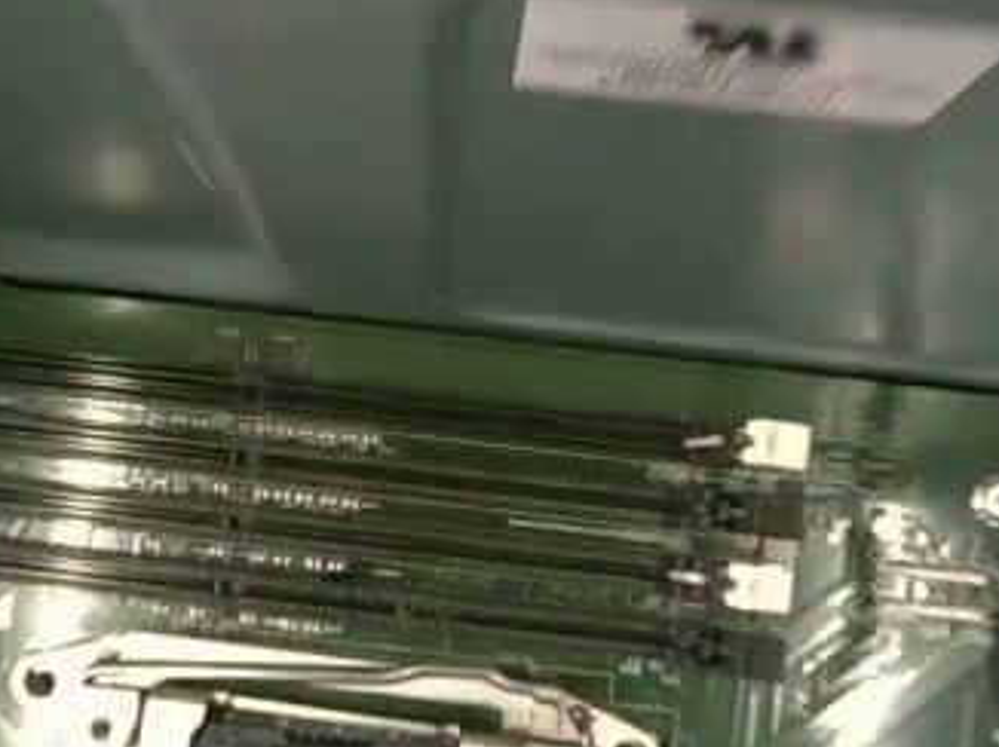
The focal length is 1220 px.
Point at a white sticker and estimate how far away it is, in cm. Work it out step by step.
Location: (761, 56)
Edges: (522, 33), (979, 77)
Size in pixels = sqrt((979 - 522)^2 + (77 - 33)^2) = 459 px
True size ≈ 3.0 cm
Depth = focal length * true size / size in pixels = 1220 * 3.0 / 459 = 8.0 cm
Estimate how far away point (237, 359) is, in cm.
19.6
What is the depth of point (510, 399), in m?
0.193
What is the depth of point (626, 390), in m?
0.192
